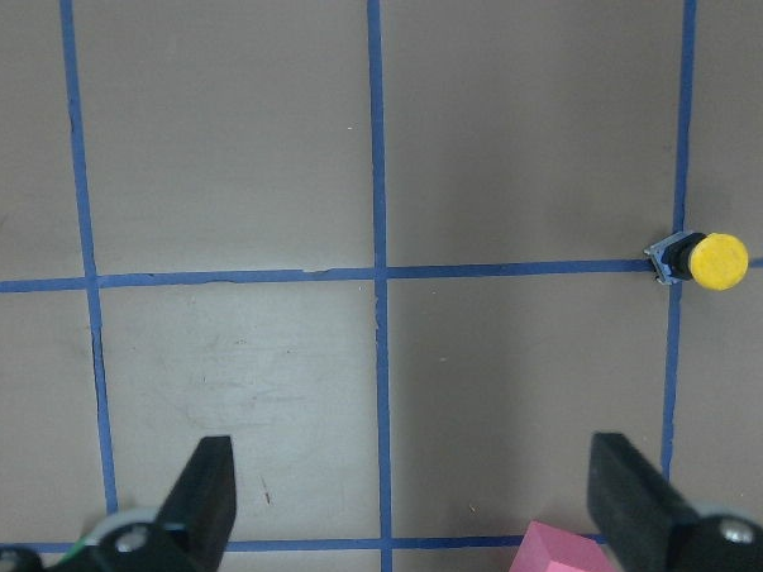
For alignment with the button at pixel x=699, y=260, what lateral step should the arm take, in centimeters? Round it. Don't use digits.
twenty-one centimetres to the right
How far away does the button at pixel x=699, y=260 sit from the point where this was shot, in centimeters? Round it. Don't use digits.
forty centimetres
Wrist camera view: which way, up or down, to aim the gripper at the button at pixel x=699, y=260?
up
